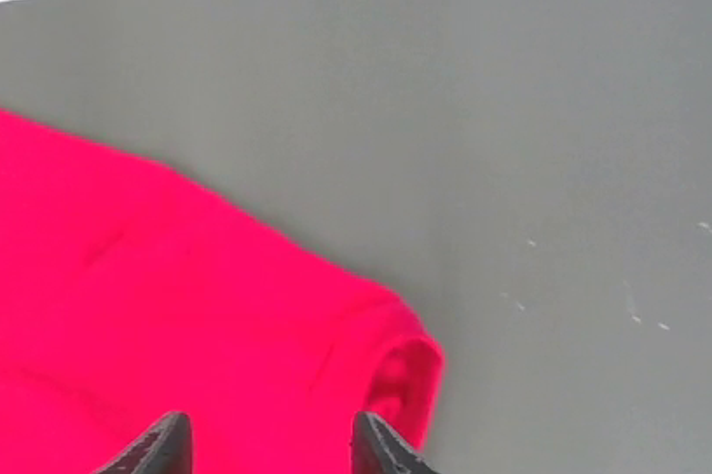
Is the sleeve at pixel (402,373) less than 7 centimeters from where the fingers end? True or false? Answer: False.
